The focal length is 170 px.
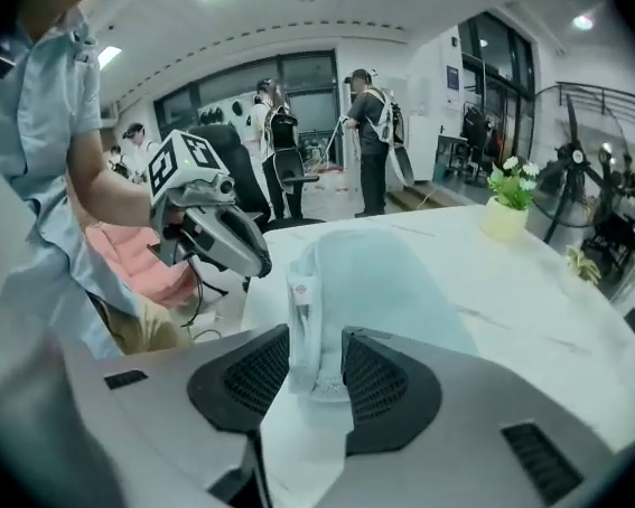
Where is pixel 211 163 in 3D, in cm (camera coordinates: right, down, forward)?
(-13.2, -11.0, 17.2)

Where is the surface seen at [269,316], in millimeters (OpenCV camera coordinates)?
(-61, 80, 206)

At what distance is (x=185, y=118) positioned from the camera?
212.9 centimetres

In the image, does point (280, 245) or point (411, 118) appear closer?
point (280, 245)

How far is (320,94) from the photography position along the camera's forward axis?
85.97 inches

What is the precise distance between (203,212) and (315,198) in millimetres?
2665

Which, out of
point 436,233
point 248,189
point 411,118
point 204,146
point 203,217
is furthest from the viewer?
point 411,118

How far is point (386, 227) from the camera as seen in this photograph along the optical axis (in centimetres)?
35.5

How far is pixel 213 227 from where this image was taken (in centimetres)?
15.4

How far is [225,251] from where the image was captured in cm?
15.7

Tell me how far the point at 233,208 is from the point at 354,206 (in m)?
2.35

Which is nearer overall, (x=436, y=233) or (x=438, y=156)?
(x=436, y=233)

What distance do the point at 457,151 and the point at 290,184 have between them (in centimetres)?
351.9

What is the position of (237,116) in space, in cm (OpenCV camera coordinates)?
(-141.2, -241.8, 229.9)

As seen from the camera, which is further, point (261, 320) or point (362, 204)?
point (362, 204)

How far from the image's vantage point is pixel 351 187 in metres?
2.50

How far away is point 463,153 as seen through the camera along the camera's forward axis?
7.548 ft

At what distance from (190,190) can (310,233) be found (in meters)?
0.25

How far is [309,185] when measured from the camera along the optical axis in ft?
8.51

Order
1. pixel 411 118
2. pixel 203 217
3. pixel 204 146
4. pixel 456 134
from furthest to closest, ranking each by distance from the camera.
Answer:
pixel 456 134
pixel 411 118
pixel 204 146
pixel 203 217

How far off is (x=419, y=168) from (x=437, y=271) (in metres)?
2.85

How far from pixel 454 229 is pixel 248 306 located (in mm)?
439

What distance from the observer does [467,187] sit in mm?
2009
